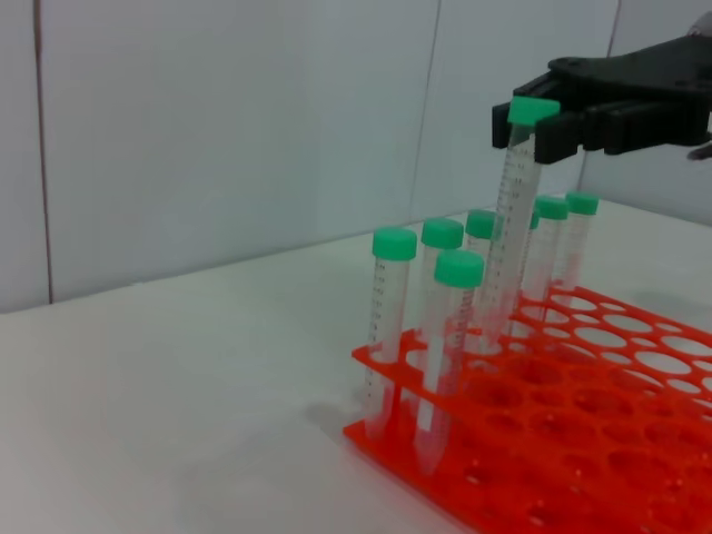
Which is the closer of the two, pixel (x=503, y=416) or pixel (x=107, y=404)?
Pixel (x=503, y=416) is in front.
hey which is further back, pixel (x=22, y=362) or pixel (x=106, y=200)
pixel (x=106, y=200)
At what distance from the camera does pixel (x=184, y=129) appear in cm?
Approximately 51.6 cm.
